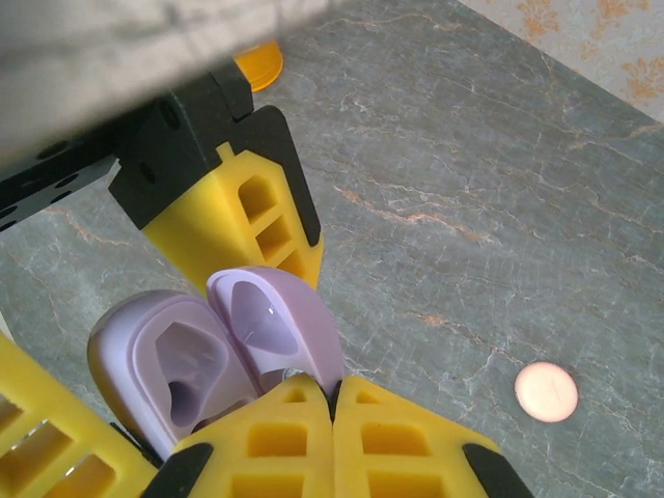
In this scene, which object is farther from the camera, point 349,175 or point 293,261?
point 349,175

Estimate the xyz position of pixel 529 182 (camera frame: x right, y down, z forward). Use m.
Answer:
(0.212, -0.070, 0.442)

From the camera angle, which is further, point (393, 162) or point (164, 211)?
point (393, 162)

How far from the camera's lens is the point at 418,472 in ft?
0.19

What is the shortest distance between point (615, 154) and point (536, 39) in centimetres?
17.7

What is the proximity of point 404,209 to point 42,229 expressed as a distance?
17.58 inches

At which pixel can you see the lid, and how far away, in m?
[271,322], 0.087 m

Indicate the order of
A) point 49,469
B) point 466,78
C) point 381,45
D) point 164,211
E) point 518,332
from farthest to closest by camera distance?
point 381,45 → point 466,78 → point 518,332 → point 164,211 → point 49,469

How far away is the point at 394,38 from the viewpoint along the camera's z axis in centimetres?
54.6

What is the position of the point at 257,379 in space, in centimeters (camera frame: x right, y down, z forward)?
(-1.8, 3.1, 9.5)

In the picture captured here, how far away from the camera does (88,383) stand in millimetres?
420

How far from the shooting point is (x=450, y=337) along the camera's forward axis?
391 millimetres

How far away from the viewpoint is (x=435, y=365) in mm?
383

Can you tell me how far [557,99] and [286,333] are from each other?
0.52m

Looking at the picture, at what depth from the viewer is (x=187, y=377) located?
82mm

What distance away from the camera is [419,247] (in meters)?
0.43

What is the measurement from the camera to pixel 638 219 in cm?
41.1
